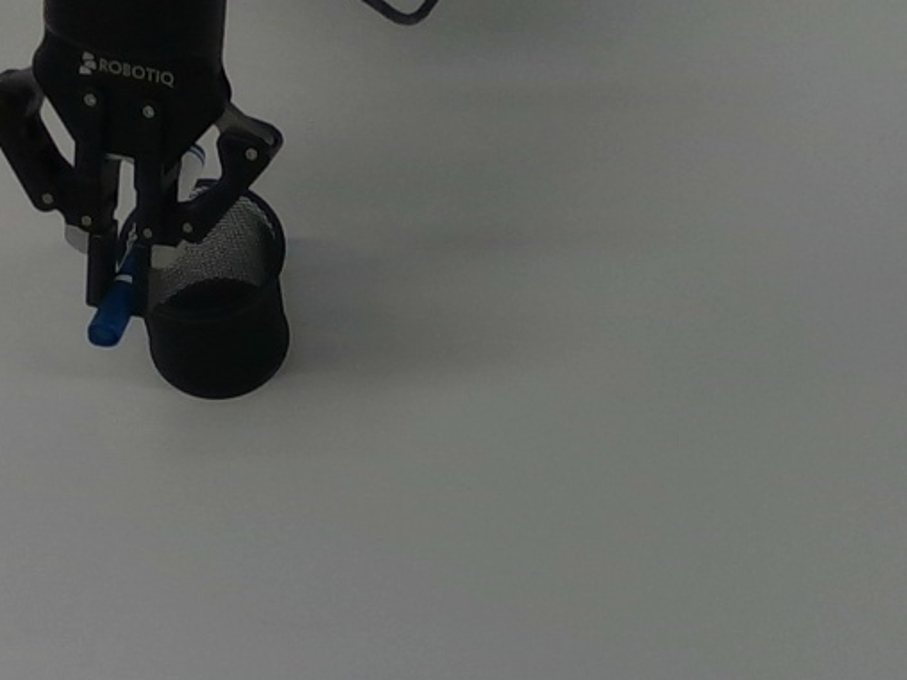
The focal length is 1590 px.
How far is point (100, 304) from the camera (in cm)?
72.8
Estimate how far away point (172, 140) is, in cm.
68.0
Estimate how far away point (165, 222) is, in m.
0.70
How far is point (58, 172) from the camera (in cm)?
71.6
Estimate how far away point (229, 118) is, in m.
0.68
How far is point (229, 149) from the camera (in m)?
0.68
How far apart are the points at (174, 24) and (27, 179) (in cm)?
11.0
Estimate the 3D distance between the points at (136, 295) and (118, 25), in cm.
13.3
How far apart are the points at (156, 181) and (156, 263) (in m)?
0.04
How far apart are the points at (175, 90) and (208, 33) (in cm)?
3.0
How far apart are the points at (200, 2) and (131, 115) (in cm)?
6.3
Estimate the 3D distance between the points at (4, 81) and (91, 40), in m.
0.07
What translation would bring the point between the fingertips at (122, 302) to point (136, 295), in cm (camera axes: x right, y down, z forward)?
1.0, -0.2, -1.5
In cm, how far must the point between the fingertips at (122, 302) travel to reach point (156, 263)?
3.2
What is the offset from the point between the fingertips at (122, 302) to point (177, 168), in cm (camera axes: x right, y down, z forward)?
3.1, -5.6, -2.9
